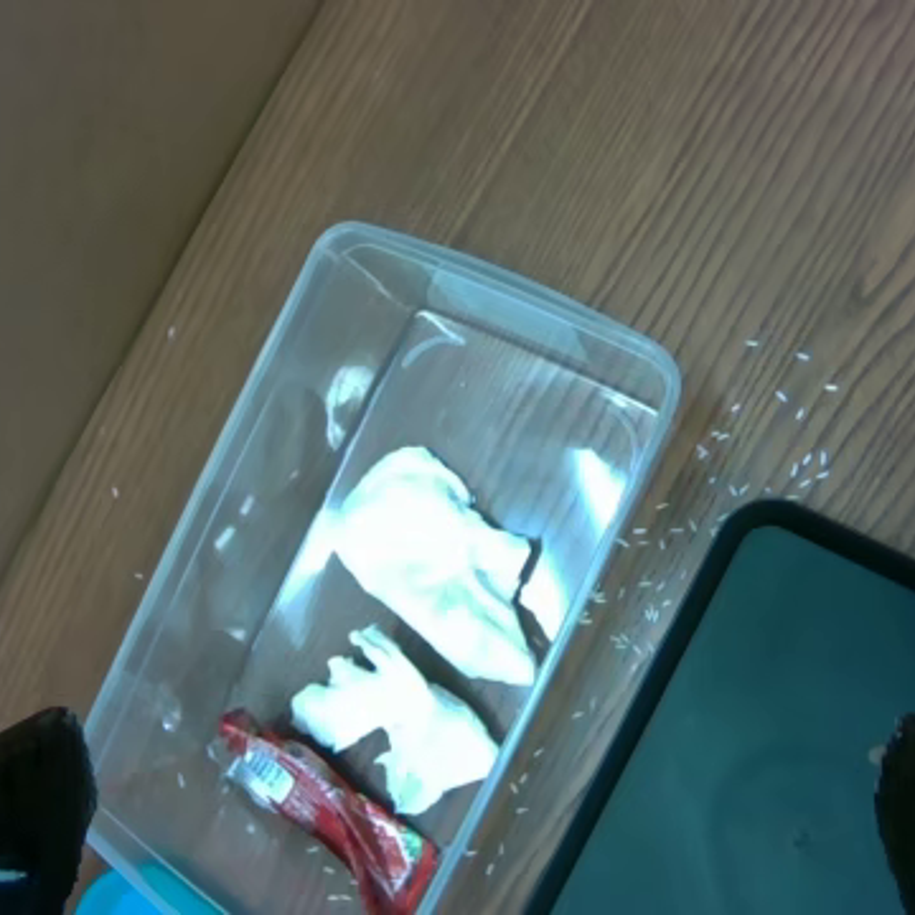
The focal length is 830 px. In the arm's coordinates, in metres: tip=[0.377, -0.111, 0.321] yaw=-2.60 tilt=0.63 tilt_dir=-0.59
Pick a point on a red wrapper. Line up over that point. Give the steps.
Red wrapper: pixel (280, 773)
Where the gripper would land: (677, 611)
Offset right in the image ≈ -0.207 m
Offset up in the image ≈ -0.090 m
Image right, in the arm's axes = (cos(yaw), sin(yaw)) = (cos(-2.60), sin(-2.60)) = (-0.857, -0.516)
Image up, in the arm's axes = (-sin(yaw), cos(yaw)) = (0.516, -0.857)
Move = offset right × image right + offset up × image up = -0.207 × (-0.857, -0.516) + (-0.090) × (0.516, -0.857) = (0.131, 0.184) m
Target = tip + move = (0.377, -0.111) + (0.131, 0.184) = (0.508, 0.073) m
Distance to move = √(0.131² + 0.184²) = 0.226 m
Lined up already (within 0.02 m)? 0.226 ≥ 0.02, so no
